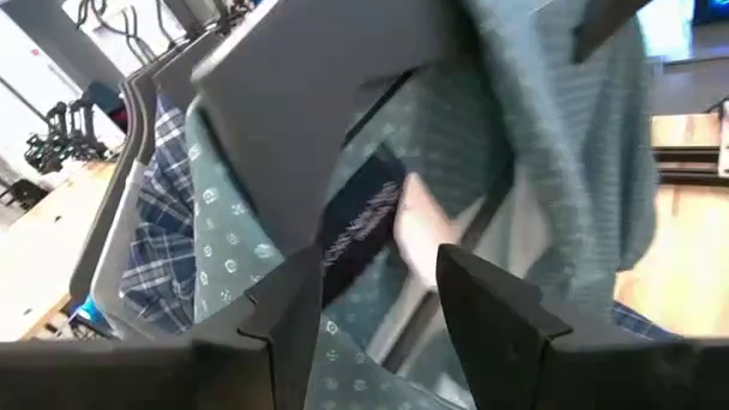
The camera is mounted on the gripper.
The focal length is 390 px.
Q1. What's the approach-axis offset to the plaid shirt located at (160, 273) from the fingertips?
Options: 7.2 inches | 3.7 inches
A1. 7.2 inches

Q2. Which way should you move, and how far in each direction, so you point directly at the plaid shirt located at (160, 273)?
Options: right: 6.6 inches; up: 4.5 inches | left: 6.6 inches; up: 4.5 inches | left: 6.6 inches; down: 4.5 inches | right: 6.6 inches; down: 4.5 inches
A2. left: 6.6 inches; down: 4.5 inches

